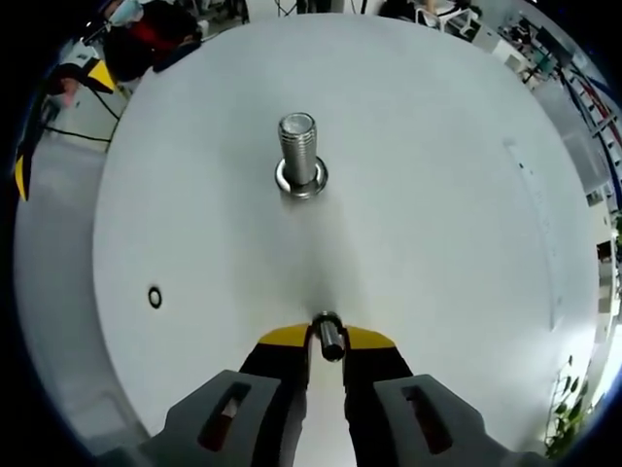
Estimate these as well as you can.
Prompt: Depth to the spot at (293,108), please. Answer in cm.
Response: 17.2 cm.

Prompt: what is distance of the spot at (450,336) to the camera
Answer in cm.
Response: 13.0 cm.

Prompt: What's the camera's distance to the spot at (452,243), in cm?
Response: 14.7 cm.

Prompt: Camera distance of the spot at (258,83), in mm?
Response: 183 mm.

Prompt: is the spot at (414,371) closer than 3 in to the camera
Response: No.

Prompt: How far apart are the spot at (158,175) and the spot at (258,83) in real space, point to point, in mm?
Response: 150 mm.

